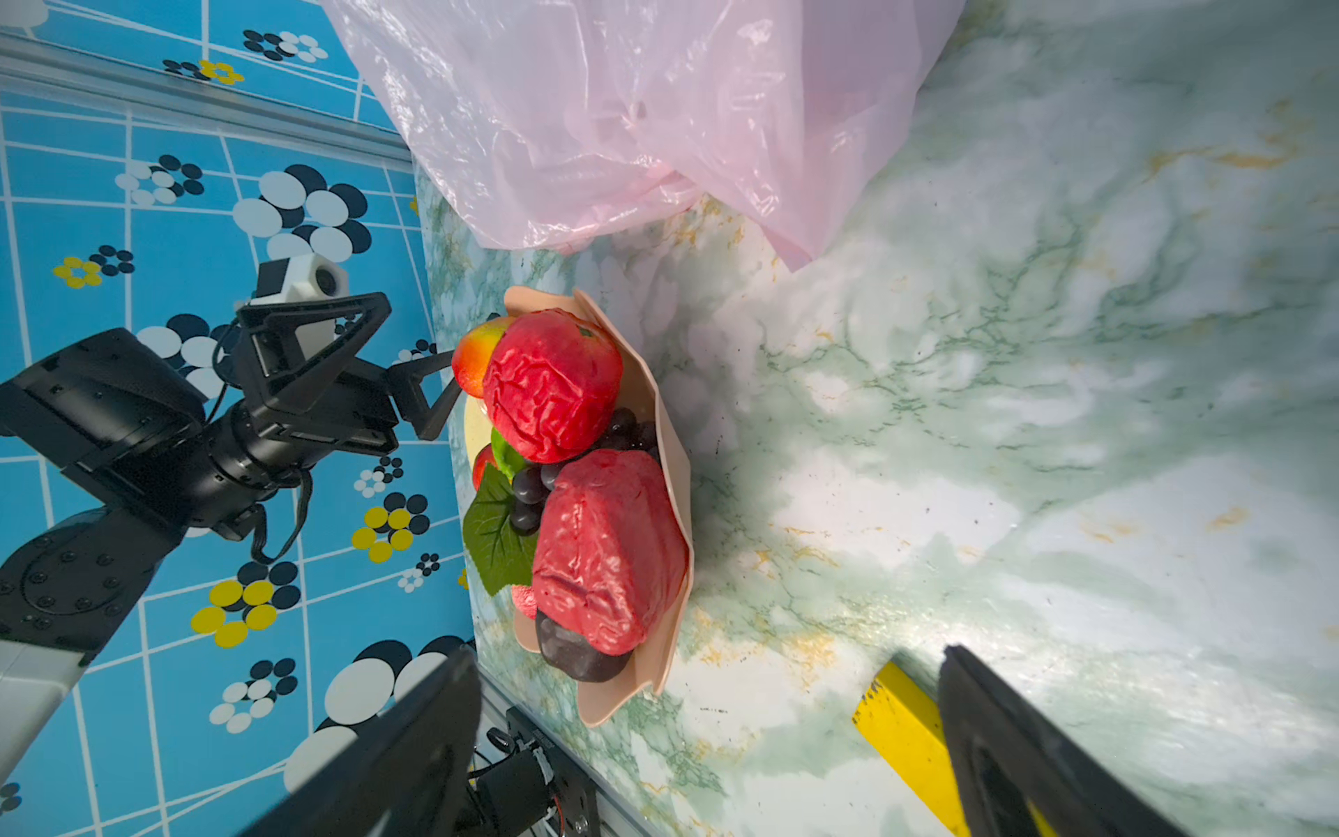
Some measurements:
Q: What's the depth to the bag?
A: I'd estimate 178 mm.
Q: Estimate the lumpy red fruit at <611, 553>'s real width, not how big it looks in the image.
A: Something like 67 mm.
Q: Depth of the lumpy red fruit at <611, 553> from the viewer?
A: Estimated at 181 mm.
